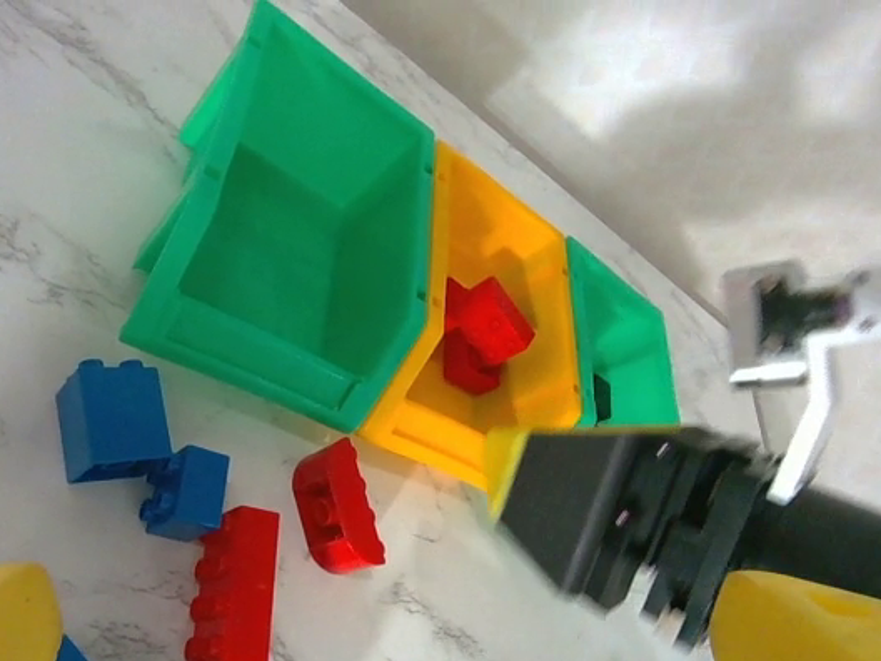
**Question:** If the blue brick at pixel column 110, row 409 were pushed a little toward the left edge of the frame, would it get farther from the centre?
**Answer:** yes

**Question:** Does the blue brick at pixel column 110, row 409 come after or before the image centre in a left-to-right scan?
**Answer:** before

